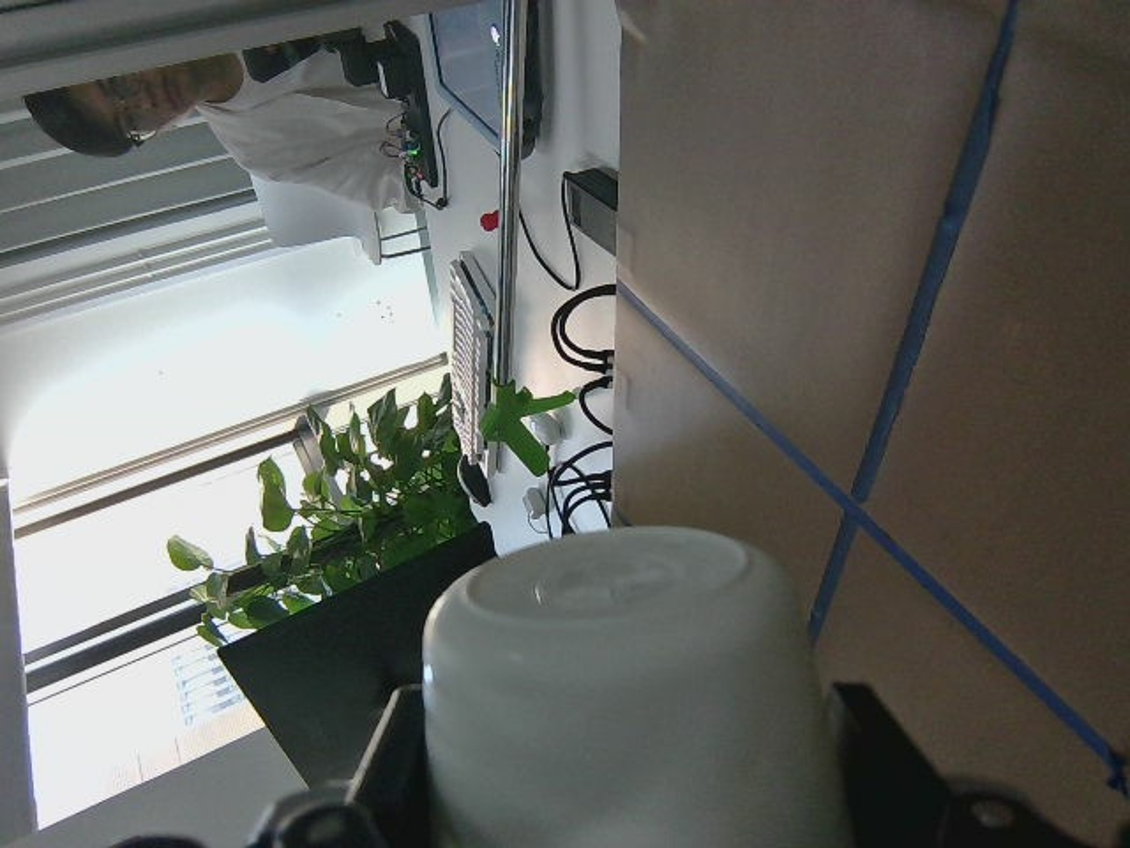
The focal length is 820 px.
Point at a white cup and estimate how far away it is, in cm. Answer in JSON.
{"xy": [622, 693], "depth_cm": 10.4}
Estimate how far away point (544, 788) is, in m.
0.106
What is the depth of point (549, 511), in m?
1.198
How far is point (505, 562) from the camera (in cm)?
13.7
